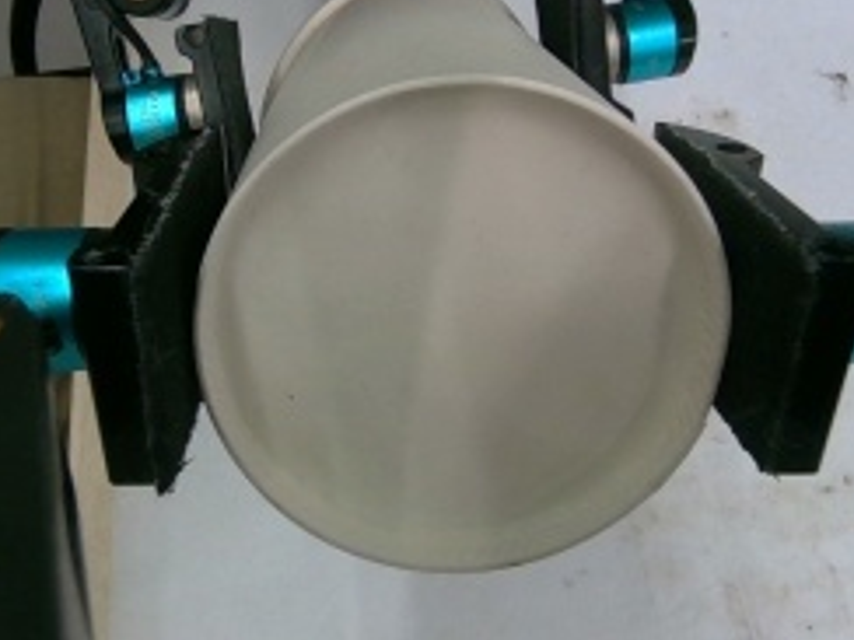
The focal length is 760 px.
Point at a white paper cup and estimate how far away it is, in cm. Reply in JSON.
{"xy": [463, 295], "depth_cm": 8.2}
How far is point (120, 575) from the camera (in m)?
0.20
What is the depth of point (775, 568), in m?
0.20
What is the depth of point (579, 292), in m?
0.08
